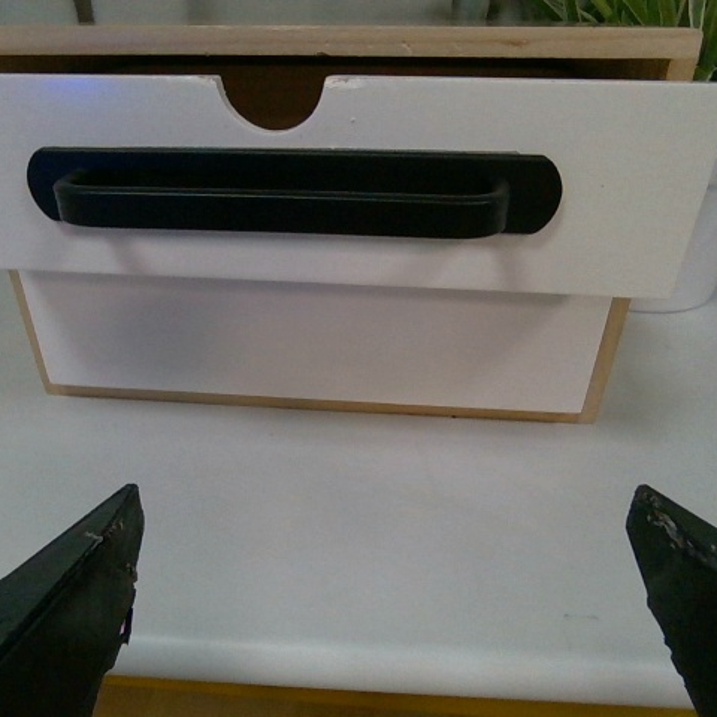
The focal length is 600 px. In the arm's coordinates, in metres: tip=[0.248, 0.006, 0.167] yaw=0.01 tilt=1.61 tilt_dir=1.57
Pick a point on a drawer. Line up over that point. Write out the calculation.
Drawer: pixel (295, 241)
Spot straight below the gripper: below the image
Offset right in the image ≈ -0.020 m
Offset up in the image ≈ 0.166 m
Image right, in the arm's axes = (cos(yaw), sin(yaw)) = (cos(0.01), sin(0.01)) = (1.000, 0.010)
Image up, in the arm's axes = (-sin(yaw), cos(yaw)) = (-0.010, 1.000)
Move = offset right × image right + offset up × image up = -0.020 × (1.000, 0.010) + 0.166 × (-0.010, 1.000) = (-0.022, 0.166) m
Target = tip + move = (0.248, 0.006) + (-0.022, 0.166) = (0.226, 0.172) m
Length of the move = √((-0.022)² + 0.166²) = 0.167 m
Lined up already (within 0.02 m)? 0.167 ≥ 0.02, so no
